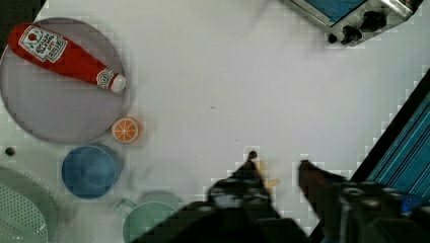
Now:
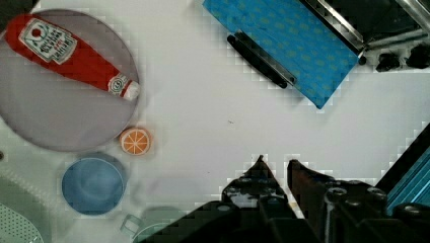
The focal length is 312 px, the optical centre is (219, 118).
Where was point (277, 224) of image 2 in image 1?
on the gripper
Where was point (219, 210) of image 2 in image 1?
on the gripper
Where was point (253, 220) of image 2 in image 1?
on the gripper
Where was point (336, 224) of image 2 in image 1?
on the gripper
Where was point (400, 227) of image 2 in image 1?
on the gripper
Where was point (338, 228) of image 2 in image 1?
on the gripper
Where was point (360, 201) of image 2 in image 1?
on the gripper
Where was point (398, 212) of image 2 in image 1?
on the gripper
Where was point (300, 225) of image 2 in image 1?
on the gripper
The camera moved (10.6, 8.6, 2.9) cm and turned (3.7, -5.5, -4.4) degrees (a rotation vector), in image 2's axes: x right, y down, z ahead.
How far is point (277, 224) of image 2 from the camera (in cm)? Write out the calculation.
In image 1: it moves with the camera, so can't triangulate
Estimated depth ≈ 8.7 cm
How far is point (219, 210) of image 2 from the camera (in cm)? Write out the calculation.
In image 1: it moves with the camera, so can't triangulate
Estimated depth ≈ 10.5 cm
